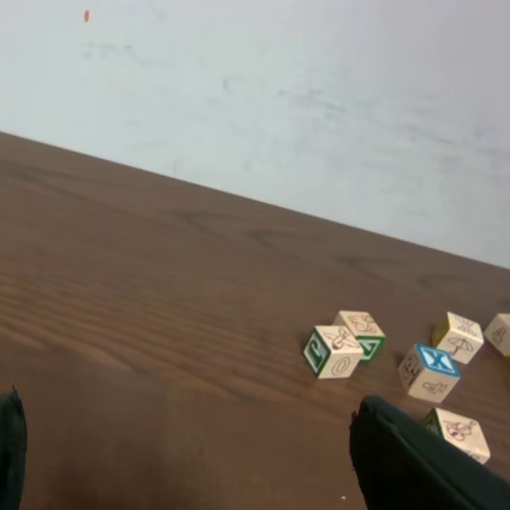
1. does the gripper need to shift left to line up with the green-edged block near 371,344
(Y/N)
N.
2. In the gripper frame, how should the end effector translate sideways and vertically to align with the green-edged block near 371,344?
Right: 146 millimeters and down: 155 millimeters.
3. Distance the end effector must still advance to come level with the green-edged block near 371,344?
Approx. 230 millimeters.
